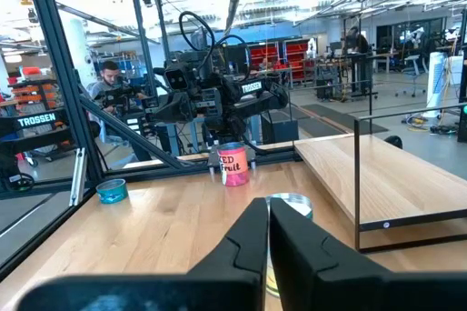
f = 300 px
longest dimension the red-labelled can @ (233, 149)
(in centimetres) about 9.5 centimeters
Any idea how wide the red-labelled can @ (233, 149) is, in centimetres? about 6.1 centimeters
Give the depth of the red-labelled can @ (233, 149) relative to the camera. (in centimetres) about 63.8 centimeters
